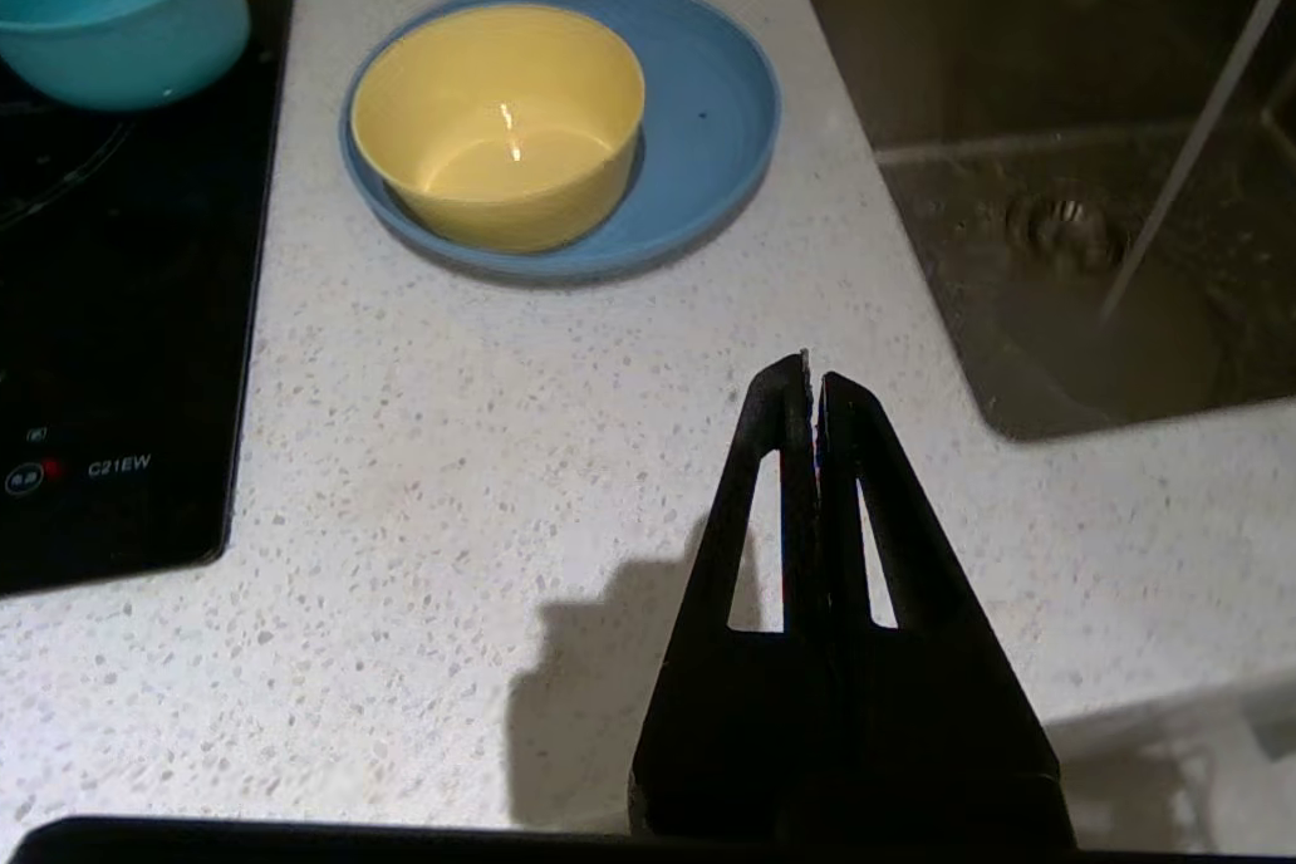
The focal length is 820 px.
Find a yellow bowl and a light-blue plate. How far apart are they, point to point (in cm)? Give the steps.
Yellow bowl: at (499, 99), depth ≈ 37.4 cm
Light-blue plate: at (710, 121), depth ≈ 38.3 cm
Difference in the image plane ≈ 9.7 cm
Depth difference = 38.3 - 37.4 = 0.9 cm
Total distance = √(difference in the image plane² + depth difference²) = √(9.7² + 0.9²) = 9.7 cm
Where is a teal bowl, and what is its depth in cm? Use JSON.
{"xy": [118, 33], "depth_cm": 33.9}
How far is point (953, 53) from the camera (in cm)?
63.1
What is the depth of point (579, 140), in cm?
37.7
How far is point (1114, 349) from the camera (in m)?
0.598
